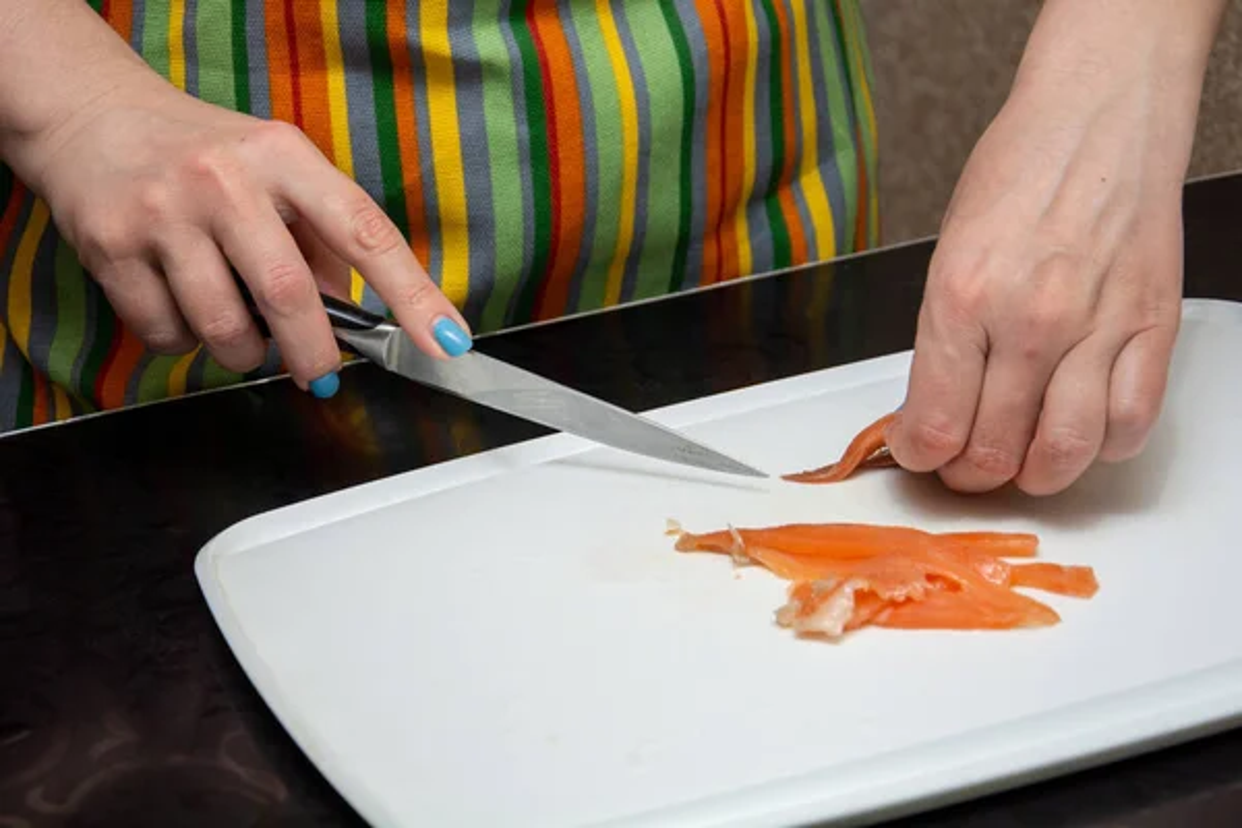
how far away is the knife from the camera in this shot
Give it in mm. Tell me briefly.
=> It's roughly 893mm from the lens.
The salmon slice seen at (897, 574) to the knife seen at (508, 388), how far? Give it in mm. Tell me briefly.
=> ~170mm
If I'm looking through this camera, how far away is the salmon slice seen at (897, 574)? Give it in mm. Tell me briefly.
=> 794mm, roughly.
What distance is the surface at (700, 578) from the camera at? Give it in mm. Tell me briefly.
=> Maybe 814mm.
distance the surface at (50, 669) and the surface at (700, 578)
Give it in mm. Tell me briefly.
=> That's roughly 208mm.
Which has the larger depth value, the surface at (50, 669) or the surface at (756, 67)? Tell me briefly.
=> The surface at (756, 67) is deeper.
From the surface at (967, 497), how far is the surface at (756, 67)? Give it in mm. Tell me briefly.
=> Around 257mm.
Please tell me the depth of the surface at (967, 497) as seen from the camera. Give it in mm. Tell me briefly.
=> Roughly 859mm.
